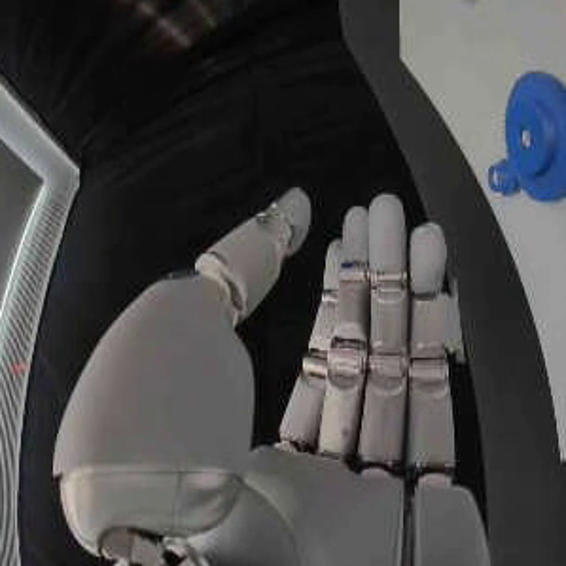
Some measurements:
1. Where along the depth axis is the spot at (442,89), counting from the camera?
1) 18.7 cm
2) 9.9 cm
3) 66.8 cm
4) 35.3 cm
1
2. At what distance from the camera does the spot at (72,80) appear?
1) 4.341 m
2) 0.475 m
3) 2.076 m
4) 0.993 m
4
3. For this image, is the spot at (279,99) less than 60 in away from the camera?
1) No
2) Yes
2
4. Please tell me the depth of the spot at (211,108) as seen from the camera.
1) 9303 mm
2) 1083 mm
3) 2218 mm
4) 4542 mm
2
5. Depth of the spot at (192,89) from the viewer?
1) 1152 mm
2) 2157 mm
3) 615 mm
1
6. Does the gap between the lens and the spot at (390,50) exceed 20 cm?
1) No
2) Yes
2
